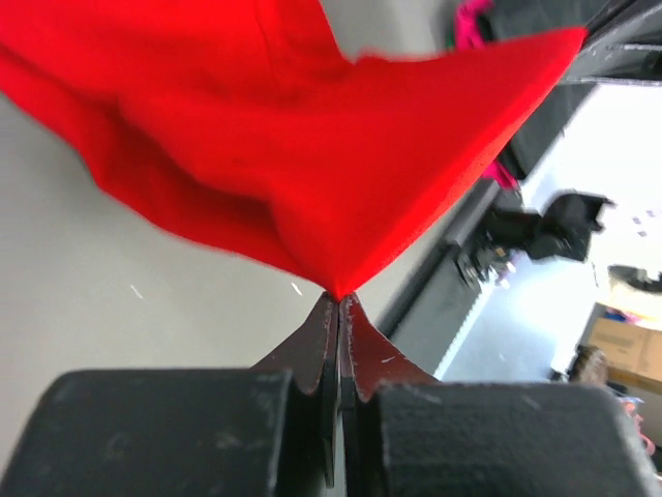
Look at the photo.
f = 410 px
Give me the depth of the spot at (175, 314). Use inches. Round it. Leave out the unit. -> 12
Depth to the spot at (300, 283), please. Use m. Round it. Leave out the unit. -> 0.38
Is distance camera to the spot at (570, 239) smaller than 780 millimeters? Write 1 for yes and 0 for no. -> 1
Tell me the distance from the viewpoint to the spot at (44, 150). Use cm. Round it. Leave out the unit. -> 24
